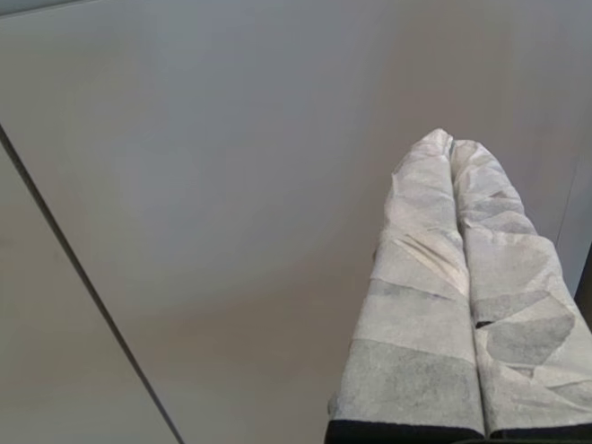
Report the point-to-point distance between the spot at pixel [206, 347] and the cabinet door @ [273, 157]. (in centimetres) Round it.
21cm
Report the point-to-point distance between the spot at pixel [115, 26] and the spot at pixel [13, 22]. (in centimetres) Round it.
5cm
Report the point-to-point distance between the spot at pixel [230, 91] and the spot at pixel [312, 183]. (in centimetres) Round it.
11cm
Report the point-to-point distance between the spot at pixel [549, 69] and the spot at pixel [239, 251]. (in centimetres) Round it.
30cm
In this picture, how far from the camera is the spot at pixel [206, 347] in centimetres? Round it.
55cm
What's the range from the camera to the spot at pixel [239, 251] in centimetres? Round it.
49cm
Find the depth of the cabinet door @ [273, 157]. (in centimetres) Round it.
44cm
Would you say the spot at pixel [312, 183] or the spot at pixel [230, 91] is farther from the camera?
the spot at pixel [312, 183]
